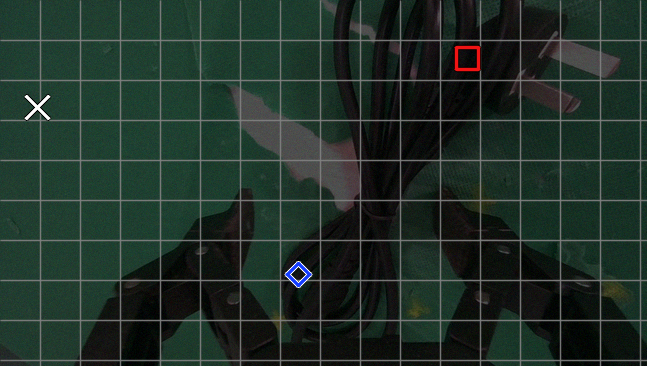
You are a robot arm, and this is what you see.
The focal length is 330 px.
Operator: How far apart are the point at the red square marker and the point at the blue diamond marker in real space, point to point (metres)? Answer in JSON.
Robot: {"answer_m": 0.131}
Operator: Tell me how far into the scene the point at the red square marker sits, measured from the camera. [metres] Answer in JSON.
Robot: {"answer_m": 0.109}
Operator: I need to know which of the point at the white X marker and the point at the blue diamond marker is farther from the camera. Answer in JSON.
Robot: {"answer": "point at the white X marker"}
